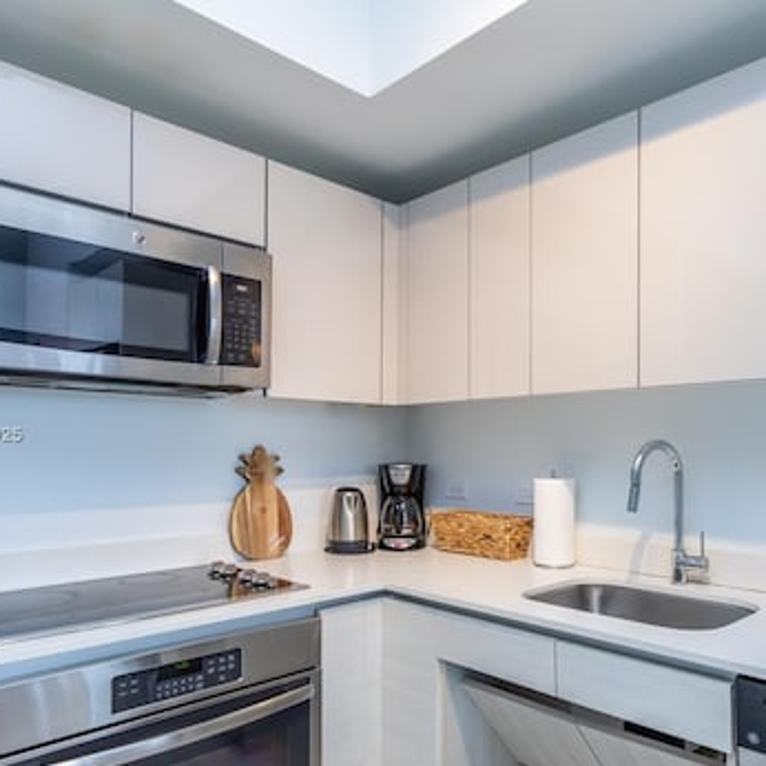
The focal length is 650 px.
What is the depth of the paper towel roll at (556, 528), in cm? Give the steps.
Edge pixels: (553, 476), (553, 568)
True size ≈ 28.4 cm
Size in the image = 568 - 476 = 92 px
Distance from the camera = focal length · true size / size in the image = 650 · 28.4 / 92 = 200.7 cm
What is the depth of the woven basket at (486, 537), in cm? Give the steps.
Edge pixels: (429, 529), (531, 539)
True size ≈ 34.2 cm
Size in the image = √((531 - 429)² + (539 - 529)²) = 102 px
Distance from the camera = focal length · true size / size in the image = 650 · 34.2 / 102 = 217.9 cm
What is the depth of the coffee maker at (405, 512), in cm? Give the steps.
Edge pixels: (403, 462), (402, 551)
True size ≈ 32.9 cm
Size in the image = √((403 - 402)² + (551 - 462)²) = 89 px
Distance from the camera = focal length · true size / size in the image = 650 · 32.9 / 89 = 240.3 cm
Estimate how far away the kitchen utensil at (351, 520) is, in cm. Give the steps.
Edge pixels: (348, 485), (348, 554)
True size ≈ 24.1 cm
Size in the image = 554 - 485 = 69 px
Distance from the camera = focal length · true size / size in the image = 650 · 24.1 / 69 = 227.0 cm
